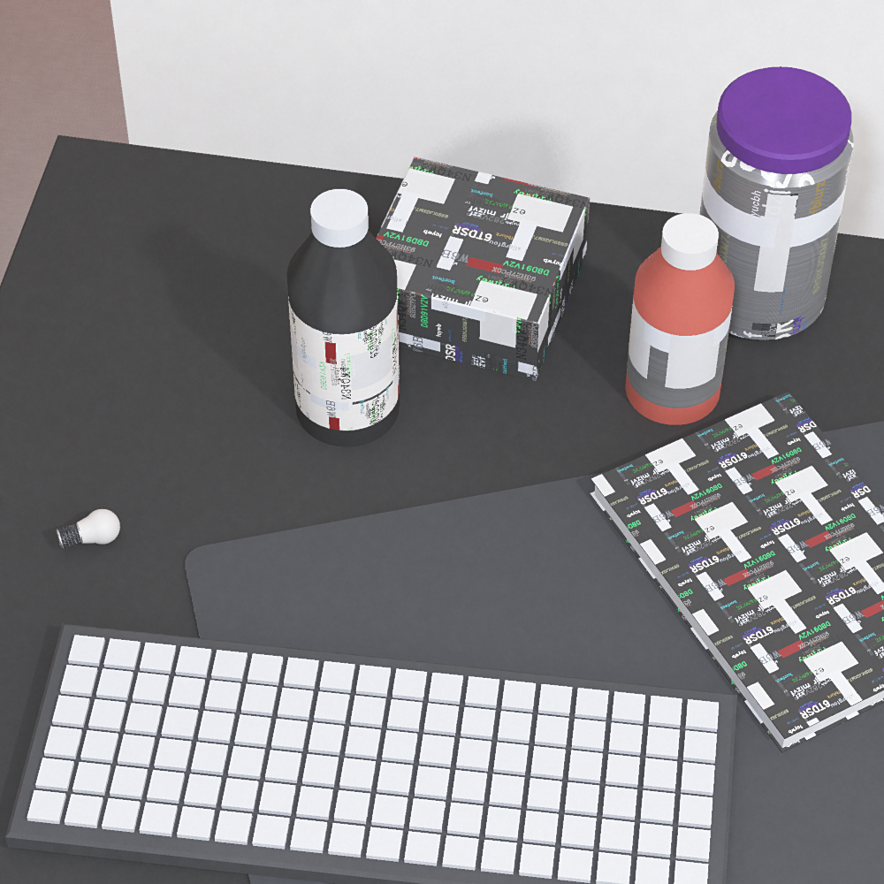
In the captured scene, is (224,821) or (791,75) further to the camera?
(791,75)

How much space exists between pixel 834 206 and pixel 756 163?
2.50 inches

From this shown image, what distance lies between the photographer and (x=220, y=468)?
4.638 feet

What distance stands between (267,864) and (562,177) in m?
0.676

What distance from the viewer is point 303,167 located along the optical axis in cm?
156.4

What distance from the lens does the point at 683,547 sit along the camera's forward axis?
1359mm

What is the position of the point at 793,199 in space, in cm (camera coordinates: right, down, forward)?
(19.3, -13.3, 137.6)

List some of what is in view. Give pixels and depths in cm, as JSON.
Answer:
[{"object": "bottle", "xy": [344, 325], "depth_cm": 134.3}, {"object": "bulb", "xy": [91, 529], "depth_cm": 136.7}]

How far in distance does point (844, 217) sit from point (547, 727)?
595mm

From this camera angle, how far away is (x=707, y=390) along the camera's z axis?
55.87 inches

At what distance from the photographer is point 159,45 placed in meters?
1.729

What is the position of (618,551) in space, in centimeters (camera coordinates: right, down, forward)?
(9.7, 6.0, 137.5)

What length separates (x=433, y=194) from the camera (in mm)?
1478

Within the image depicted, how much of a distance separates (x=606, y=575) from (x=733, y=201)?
0.721 ft

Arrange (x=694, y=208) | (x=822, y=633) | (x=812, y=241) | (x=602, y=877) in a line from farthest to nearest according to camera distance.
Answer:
(x=694, y=208) > (x=812, y=241) > (x=822, y=633) > (x=602, y=877)

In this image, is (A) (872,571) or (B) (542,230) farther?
(B) (542,230)

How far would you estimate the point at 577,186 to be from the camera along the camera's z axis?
176.5 centimetres

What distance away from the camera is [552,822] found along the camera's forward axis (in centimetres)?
124.9
